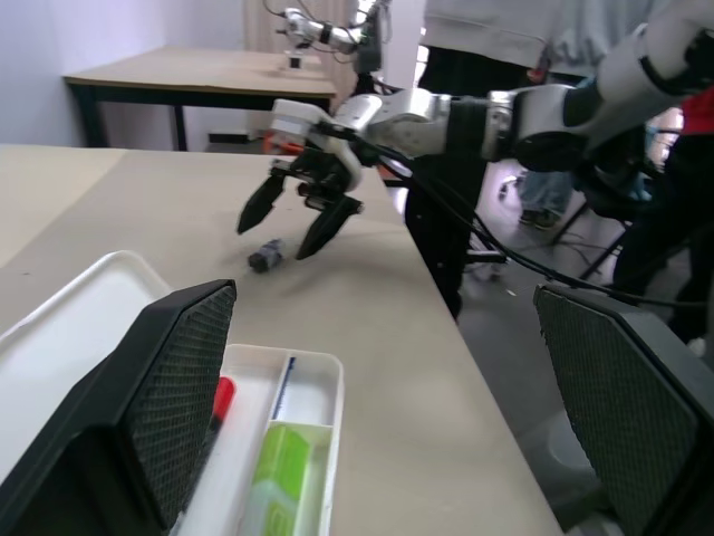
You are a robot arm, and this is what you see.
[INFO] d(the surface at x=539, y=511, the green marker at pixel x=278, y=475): 5.5 in.
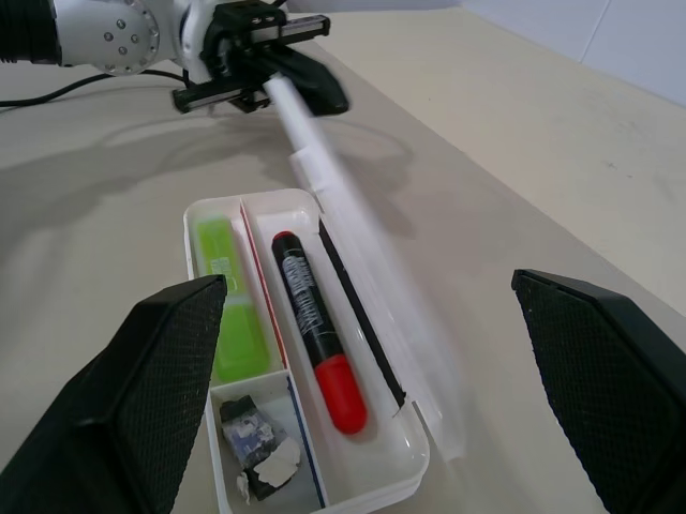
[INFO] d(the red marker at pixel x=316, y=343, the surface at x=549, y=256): 7.5 in.
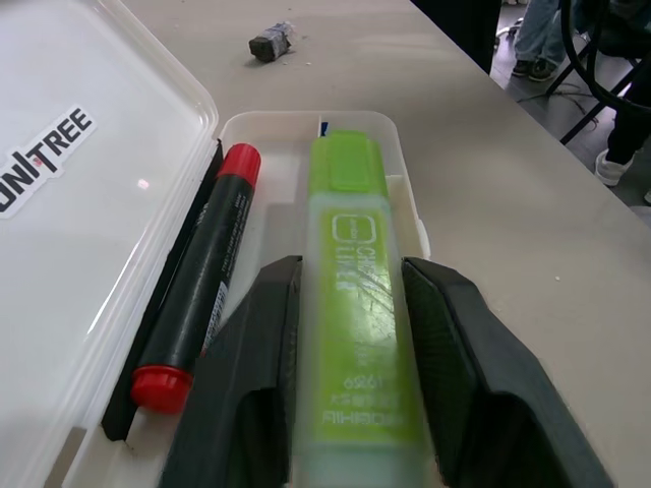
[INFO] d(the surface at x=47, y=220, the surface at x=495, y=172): 7.8 in.
